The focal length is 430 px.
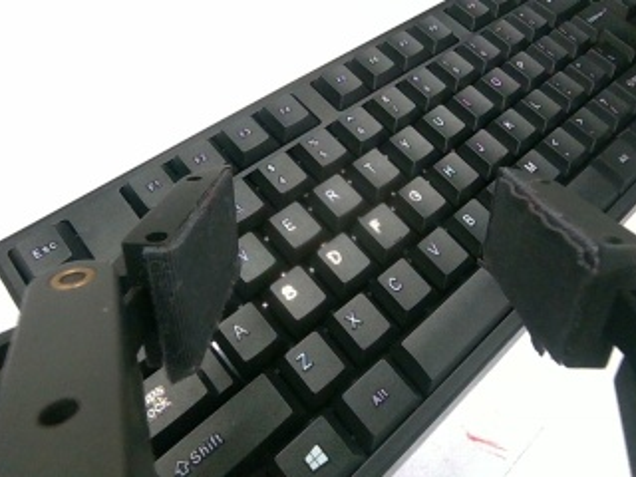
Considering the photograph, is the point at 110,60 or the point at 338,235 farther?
the point at 110,60

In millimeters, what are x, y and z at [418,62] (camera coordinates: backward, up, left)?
(-188, 77, -44)

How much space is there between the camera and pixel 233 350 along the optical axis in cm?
12.5

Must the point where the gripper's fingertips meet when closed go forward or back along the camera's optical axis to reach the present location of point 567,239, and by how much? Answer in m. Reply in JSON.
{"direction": "back", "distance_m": 0.033}

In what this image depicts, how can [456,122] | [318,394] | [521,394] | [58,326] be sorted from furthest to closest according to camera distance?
[456,122], [521,394], [318,394], [58,326]

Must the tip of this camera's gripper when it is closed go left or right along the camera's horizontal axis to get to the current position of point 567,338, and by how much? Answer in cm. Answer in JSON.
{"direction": "right", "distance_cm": 3.6}

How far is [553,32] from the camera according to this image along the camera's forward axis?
0.659 ft

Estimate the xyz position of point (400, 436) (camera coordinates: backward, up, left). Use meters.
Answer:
(-0.121, -0.056, -0.024)

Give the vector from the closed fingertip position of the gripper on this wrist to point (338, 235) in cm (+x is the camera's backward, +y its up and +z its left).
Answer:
(-4.0, -0.4, 0.2)

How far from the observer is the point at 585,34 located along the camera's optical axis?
20.1cm

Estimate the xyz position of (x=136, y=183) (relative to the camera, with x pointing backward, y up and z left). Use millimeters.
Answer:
(-148, 18, 61)

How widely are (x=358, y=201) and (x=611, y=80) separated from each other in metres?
0.145

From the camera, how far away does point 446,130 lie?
167mm

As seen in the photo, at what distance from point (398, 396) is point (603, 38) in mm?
204

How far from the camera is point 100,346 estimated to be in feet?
0.202

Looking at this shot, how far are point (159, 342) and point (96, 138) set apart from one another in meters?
0.131

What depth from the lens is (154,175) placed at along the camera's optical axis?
0.149 meters

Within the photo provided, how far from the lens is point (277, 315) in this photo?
0.133m

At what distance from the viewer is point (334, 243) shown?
0.142m

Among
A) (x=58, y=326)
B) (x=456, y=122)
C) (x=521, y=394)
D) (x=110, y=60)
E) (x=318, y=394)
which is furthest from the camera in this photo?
(x=110, y=60)

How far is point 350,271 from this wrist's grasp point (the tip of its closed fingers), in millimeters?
34

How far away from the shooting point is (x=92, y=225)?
142mm

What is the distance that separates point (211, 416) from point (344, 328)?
4.4cm

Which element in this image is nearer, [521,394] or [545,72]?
[521,394]

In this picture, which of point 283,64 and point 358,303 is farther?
point 283,64

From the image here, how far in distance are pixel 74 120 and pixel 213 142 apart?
6.9 centimetres
